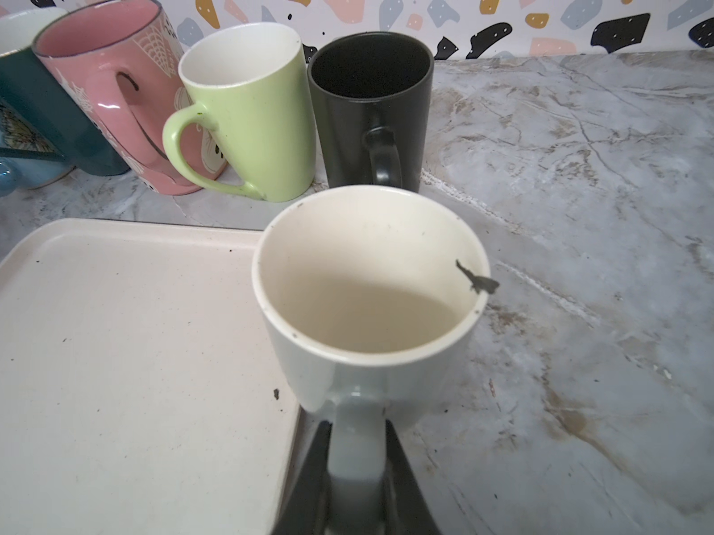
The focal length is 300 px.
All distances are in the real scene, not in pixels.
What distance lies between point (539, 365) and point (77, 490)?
270 mm

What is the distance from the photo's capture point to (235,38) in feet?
0.71

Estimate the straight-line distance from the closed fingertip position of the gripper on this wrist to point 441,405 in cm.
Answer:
9.8

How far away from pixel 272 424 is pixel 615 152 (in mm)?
341

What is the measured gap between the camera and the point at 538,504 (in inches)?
5.86

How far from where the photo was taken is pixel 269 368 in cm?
19.0

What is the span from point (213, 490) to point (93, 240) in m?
0.23

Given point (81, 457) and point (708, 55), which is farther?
point (708, 55)

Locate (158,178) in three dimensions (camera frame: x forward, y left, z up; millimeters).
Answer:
(257, 171, 72)

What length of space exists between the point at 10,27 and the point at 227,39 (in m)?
0.20

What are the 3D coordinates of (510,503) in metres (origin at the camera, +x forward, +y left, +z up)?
(0.150, -0.076, -0.109)

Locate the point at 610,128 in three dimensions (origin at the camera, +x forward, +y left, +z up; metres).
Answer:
(0.282, -0.236, 0.122)

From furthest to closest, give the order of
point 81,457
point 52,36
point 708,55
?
point 708,55 > point 52,36 > point 81,457

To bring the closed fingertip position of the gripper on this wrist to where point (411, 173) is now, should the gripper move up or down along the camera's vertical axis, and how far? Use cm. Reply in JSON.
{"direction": "up", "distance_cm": 11.4}

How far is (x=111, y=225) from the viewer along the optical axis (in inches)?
9.99

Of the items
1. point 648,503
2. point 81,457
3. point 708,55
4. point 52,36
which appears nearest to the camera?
point 648,503

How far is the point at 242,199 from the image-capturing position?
274 millimetres

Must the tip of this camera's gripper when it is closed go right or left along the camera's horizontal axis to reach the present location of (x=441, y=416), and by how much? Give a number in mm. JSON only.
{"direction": "right", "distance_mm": 50}

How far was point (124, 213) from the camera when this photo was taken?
27.8 cm

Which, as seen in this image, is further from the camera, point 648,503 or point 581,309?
point 581,309

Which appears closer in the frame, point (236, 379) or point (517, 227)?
point (236, 379)

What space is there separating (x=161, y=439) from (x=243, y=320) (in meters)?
0.08

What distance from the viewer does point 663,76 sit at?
0.32 metres

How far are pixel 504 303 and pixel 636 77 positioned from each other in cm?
31.0

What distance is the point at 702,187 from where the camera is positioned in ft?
0.78

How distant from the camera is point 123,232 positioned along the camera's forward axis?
256mm

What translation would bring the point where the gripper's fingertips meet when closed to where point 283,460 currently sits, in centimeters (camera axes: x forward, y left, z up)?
(6.6, 3.8, -4.7)
